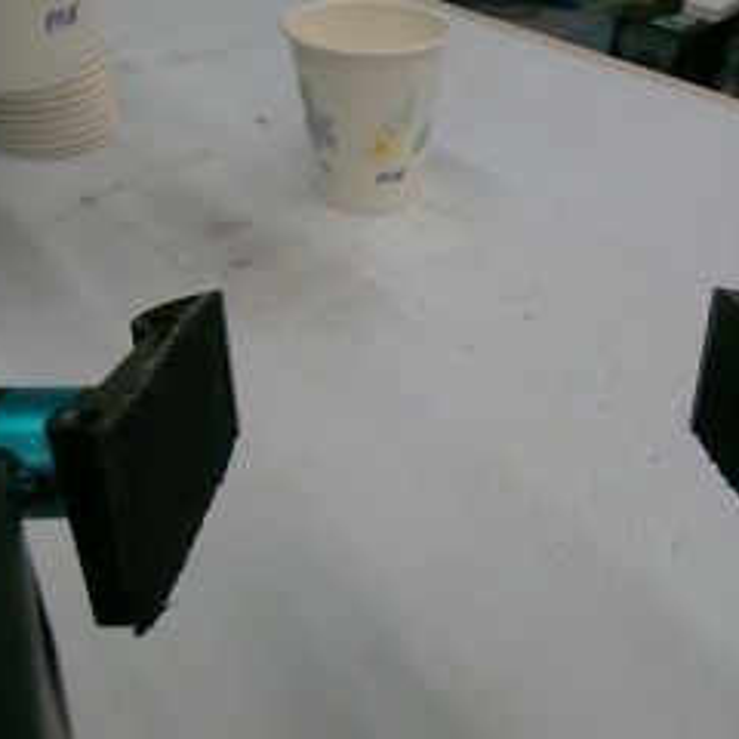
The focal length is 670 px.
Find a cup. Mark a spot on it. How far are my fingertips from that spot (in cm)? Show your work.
Where the fingertips would meet: at (464, 407), depth ~ 11.2 cm
Cup: at (377, 84), depth ~ 27.9 cm
Ahead = object depth - fingertip depth = 27.9 - 11.2 = 16.7 cm
Right of the fingertips ~ -2.3 cm
Down from the fingertips ~ -12.5 cm
Distance = sqrt(ahead**2 + right**2 + down**2) = sqrt(16.7**2 + (-2.3)**2 + (-12.5)**2) = 21.0 cm
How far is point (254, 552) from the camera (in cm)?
19.7
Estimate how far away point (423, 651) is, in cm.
17.8
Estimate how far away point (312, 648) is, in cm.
17.7
